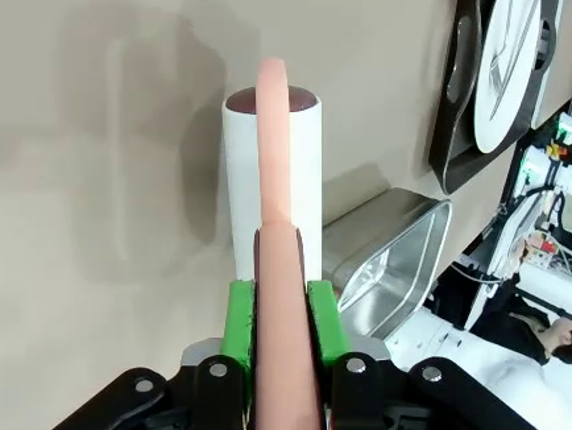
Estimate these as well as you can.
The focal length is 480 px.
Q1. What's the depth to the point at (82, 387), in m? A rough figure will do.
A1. Approx. 0.23 m.

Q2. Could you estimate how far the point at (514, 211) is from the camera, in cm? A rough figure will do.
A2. Approx. 180 cm.

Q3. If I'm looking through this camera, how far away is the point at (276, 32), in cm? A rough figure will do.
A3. Approx. 24 cm.

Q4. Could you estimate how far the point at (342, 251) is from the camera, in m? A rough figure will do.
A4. Approx. 0.32 m.

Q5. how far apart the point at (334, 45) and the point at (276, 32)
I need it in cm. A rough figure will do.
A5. Approx. 6 cm.

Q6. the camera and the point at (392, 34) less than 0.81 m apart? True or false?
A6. True.

